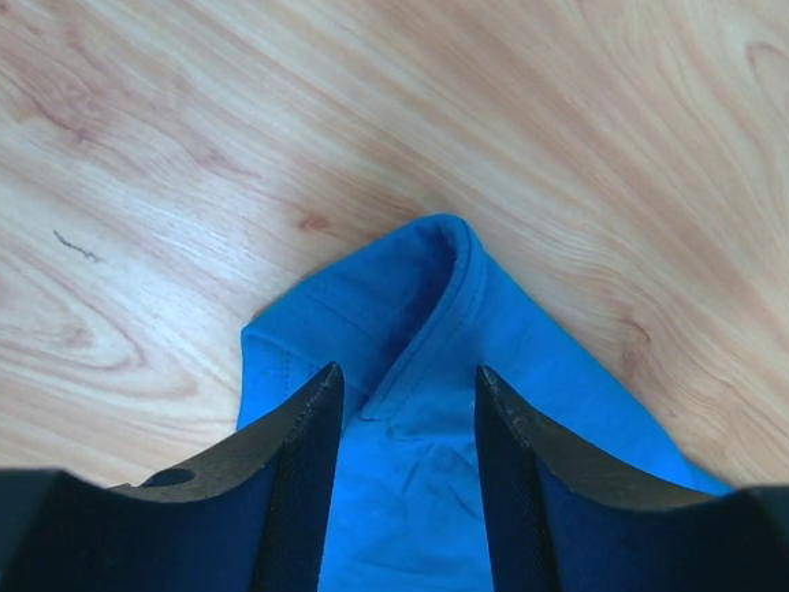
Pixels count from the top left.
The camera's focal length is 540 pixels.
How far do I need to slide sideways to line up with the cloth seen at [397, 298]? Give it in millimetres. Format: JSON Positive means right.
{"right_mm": -3}
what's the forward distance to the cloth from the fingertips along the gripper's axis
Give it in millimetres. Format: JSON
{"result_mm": 24}
